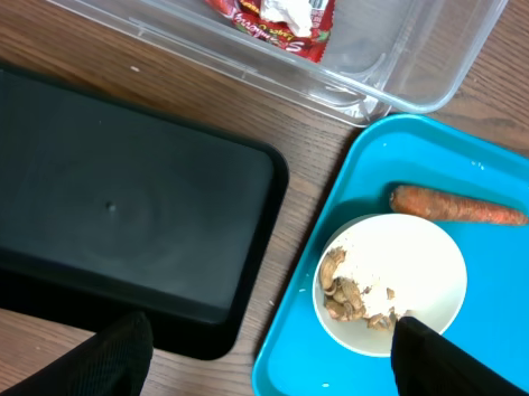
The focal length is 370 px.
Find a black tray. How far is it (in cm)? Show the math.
Location: (96, 205)
Endpoints: (39, 315), (107, 100)
Size in the image = sqrt((107 - 39)^2 + (315 - 100)^2) = 225 px
Actual size: about 18.7 cm
Distance from the camera = focal length * actual size / size in the image = 370 * 18.7 / 225 = 30.8 cm
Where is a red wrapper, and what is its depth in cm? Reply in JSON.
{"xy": [278, 28], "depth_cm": 25.3}
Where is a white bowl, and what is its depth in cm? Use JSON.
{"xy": [398, 238], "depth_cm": 29.8}
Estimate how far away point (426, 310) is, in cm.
30.5
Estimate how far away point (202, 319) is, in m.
0.335
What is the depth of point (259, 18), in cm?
25.2
